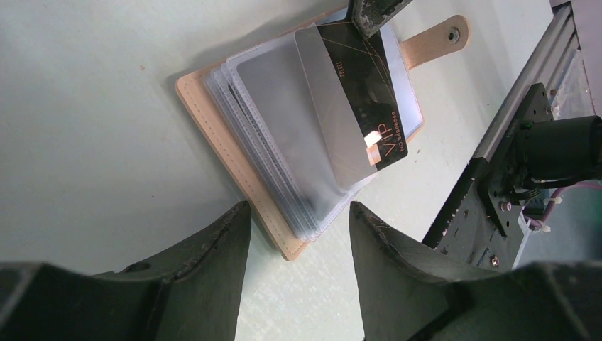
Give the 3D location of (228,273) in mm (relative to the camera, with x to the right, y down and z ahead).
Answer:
(-25, 34, 103)

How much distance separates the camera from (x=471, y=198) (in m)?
0.278

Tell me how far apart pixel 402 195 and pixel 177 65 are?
0.171 metres

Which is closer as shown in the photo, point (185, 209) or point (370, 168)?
point (185, 209)

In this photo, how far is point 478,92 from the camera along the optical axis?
297 mm

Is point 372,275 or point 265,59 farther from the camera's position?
point 265,59

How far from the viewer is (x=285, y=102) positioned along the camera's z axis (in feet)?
0.484

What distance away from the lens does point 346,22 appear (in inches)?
6.34

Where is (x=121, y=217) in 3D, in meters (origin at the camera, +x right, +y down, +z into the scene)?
(-0.073, 0.019, 0.123)

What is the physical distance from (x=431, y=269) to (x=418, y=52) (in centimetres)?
18.9

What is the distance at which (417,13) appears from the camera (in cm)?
24.3

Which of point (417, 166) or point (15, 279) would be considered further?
point (417, 166)

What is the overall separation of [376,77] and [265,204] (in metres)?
0.095

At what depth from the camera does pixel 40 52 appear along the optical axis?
0.110 meters

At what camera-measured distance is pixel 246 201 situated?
143mm

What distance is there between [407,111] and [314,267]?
123 millimetres

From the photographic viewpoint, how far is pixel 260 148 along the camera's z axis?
0.142 metres

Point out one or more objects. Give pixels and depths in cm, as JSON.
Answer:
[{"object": "black credit card", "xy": [369, 93], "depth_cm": 17.1}, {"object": "tan card holder", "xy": [234, 153], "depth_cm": 14.5}]
